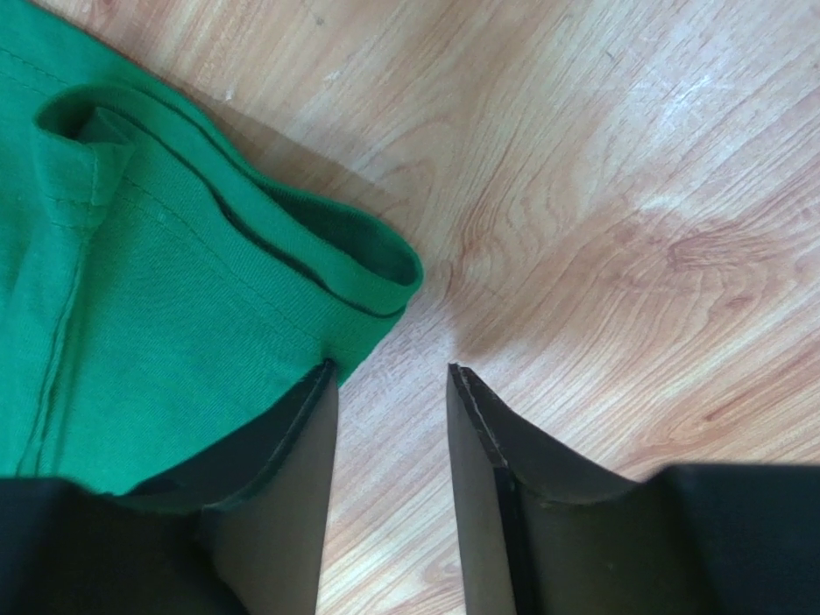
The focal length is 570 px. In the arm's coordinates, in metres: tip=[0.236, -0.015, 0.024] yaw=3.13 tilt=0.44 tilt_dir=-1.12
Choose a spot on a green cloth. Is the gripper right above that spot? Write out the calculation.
Green cloth: at (102, 287)
Where the gripper would land: (400, 351)
Error right in the image ≈ -0.087 m
Error up in the image ≈ 0.015 m
Image right, in the arm's axes = (cos(yaw), sin(yaw)) = (cos(3.13), sin(3.13)) = (-1.000, 0.012)
Image up, in the arm's axes = (-sin(yaw), cos(yaw)) = (-0.012, -1.000)
Move = error right × image right + error up × image up = -0.087 × (-1.000, 0.012) + 0.015 × (-0.012, -1.000) = (0.087, -0.016) m
Goal = tip + move = (0.236, -0.015) + (0.087, -0.016) = (0.323, -0.031) m
Distance to move = √(0.087² + (-0.016)²) = 0.088 m
Lined up (within 0.02 m)? 0.088 ≥ 0.02, so no
